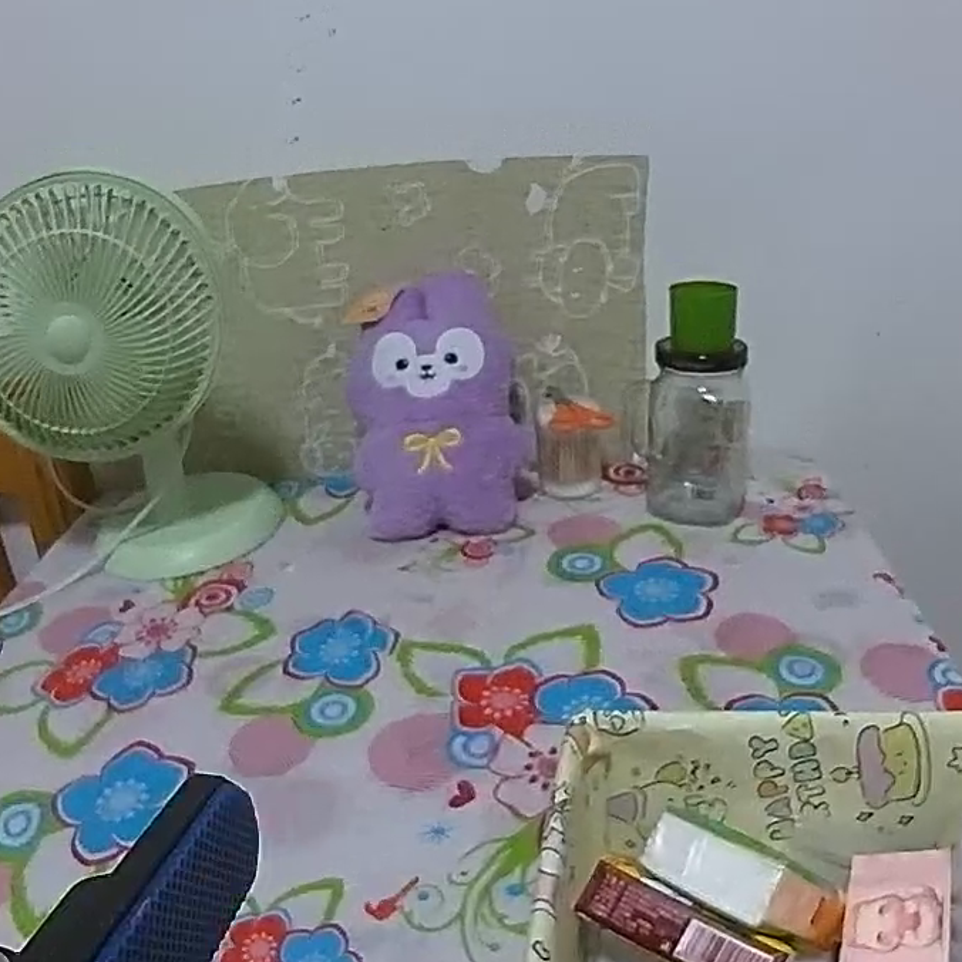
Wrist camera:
Q: Suppose the purple plush was accidentally set down in the green lid's spot. To return it, should it go right or left in this view?
[A] left
[B] right
A: [A] left
Q: If this photo were cut into a left photo and a right photo, which one, left or right, would the green desk fan mostly be missing from?
[A] left
[B] right
A: [B] right
Q: In a mirror-image copy of this picture, where would the purple plush be relative to the green lid: right or left?
[A] left
[B] right
A: [B] right
Q: Would shoving the green desk fan leftward bring it closer to the middle of the picture?
[A] yes
[B] no
A: [B] no
